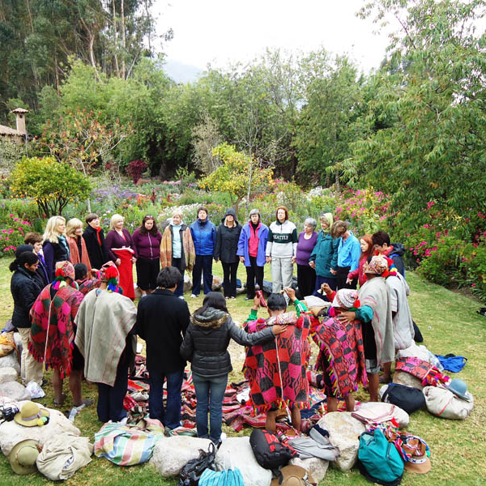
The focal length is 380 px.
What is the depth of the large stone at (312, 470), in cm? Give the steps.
Edge pixels: (290, 463), (329, 464)
Actual size ≈ 31.0 cm
Size in the image = √((329 − 290)² + (464 − 463)²) = 39 px
Depth = focal length × actual size ÷ size in the image = 380 × 31.0 ÷ 39 = 302.1 cm
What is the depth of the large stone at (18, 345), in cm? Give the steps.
Edge pixels: (15, 332), (20, 356)
Actual size ≈ 31.1 cm
Size in the image = √((20 − 15)² + (356 − 332)²) = 25 px
Depth = focal length × actual size ÷ size in the image = 380 × 31.1 ÷ 25 = 472.7 cm
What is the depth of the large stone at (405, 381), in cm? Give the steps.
Edge pixels: (392, 376), (422, 384)
Actual size ≈ 34.6 cm
Size in the image = √((422 − 392)² + (384 − 376)²) = 31 px
Depth = focal length × actual size ÷ size in the image = 380 × 34.6 ÷ 31 = 424.1 cm
